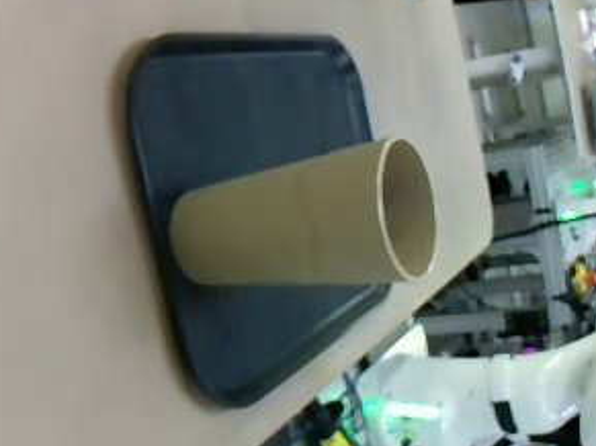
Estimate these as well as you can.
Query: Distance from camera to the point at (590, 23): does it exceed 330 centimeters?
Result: nope
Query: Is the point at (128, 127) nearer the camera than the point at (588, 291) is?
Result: yep
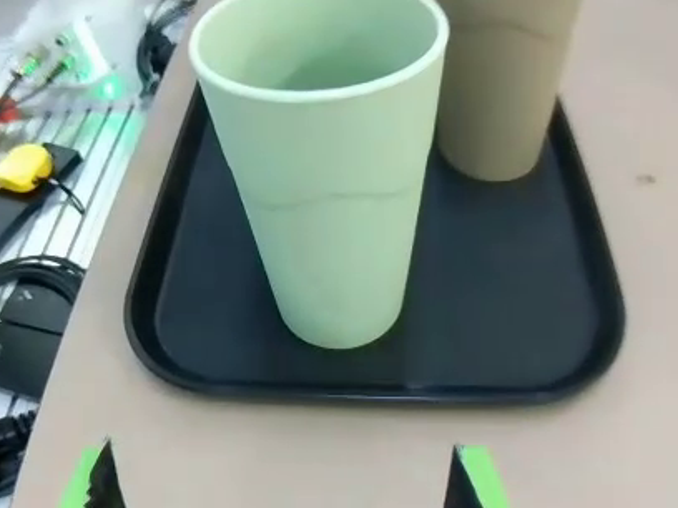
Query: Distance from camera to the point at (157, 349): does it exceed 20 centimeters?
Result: yep
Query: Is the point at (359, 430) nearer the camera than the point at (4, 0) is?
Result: yep
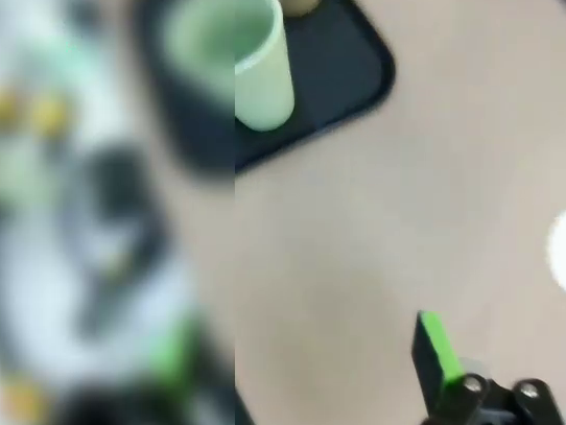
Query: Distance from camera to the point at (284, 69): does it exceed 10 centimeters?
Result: yep
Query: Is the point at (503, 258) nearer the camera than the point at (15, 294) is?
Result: yep
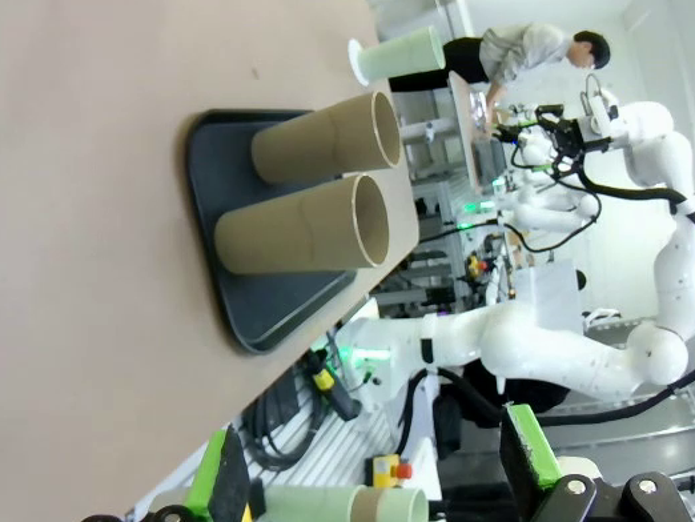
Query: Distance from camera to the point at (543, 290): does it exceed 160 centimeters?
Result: yep
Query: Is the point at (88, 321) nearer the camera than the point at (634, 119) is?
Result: yep
